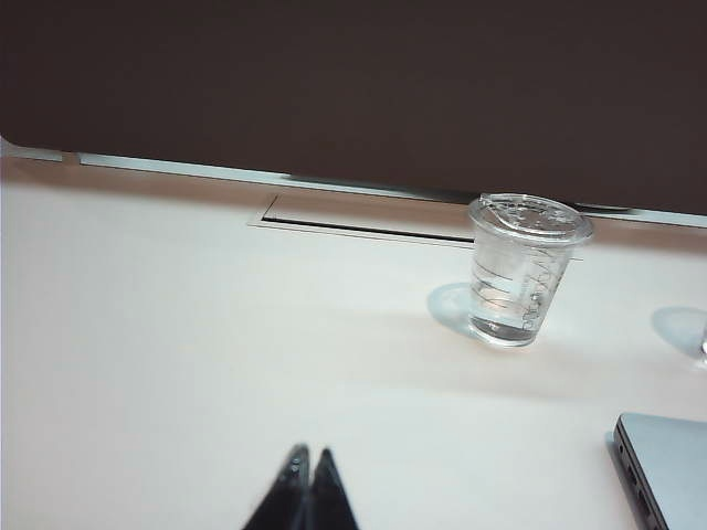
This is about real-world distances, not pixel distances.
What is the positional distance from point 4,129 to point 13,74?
0.090 m

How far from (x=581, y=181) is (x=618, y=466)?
0.470 metres

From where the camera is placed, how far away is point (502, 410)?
1.156ft

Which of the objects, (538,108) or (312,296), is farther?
(538,108)

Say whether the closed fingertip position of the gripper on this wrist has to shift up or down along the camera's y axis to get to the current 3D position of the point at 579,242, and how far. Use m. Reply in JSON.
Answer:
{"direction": "up", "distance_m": 0.056}

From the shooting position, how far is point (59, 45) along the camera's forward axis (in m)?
0.676

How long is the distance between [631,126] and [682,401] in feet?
1.333

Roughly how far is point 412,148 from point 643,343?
1.263 feet

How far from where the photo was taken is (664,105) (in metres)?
0.633

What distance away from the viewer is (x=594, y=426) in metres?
0.346

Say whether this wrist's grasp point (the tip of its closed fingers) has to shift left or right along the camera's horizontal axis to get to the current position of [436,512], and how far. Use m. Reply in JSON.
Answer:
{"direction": "right", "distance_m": 0.050}

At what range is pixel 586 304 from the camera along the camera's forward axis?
0.499 m

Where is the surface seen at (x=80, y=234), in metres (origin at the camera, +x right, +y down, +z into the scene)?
(-0.307, -0.035, 0.547)

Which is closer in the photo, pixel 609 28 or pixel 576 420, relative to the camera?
pixel 576 420

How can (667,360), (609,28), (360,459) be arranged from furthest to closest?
(609,28) → (667,360) → (360,459)

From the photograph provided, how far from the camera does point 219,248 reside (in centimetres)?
54.4

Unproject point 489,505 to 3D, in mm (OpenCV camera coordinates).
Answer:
(71, 134, 282)

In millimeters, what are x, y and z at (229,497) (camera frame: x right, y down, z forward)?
(-73, 126, 274)

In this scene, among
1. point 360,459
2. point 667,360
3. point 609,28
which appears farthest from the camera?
point 609,28

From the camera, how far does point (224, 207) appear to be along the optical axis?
2.149 feet

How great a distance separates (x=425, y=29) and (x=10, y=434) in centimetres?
58.2

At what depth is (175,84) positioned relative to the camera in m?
0.686

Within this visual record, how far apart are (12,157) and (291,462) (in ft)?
2.394

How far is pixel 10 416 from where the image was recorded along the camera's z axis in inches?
12.25

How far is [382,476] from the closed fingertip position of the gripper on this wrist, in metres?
0.218

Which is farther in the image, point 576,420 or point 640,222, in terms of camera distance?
point 640,222

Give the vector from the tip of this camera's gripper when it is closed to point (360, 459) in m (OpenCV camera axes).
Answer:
(0.008, 0.079, 0.209)
